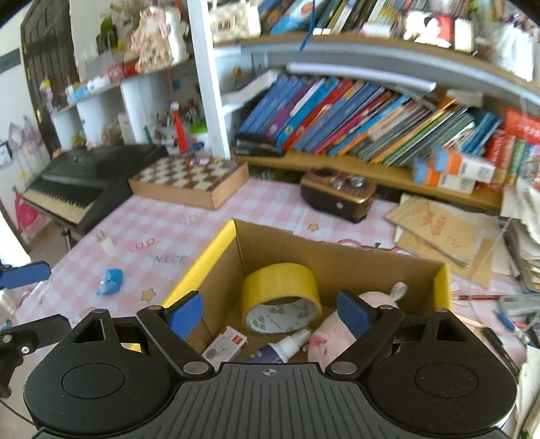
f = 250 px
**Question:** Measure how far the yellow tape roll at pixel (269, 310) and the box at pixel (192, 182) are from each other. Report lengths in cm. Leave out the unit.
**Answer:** 33.7

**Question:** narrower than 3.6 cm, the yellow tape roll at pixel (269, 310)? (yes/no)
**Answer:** No.

